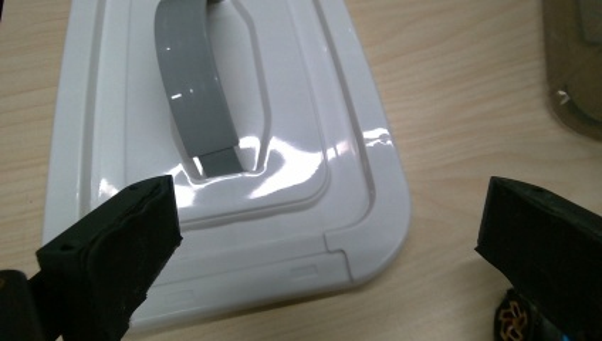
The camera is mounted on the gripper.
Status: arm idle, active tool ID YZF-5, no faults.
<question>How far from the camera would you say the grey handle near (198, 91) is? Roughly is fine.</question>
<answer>Depth: 5 inches.</answer>
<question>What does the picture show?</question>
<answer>A white lid with a grey handle sits on a light wood-grain surface, with black gripper fingers at the sides, a brownish translucent object at top right and a dark patterned item at bottom right.</answer>
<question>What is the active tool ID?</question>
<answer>YZF-5</answer>
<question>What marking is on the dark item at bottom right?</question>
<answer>It has an orange, flower-like design on it.</answer>
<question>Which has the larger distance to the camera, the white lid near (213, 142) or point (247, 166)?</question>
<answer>That's point (247, 166).</answer>
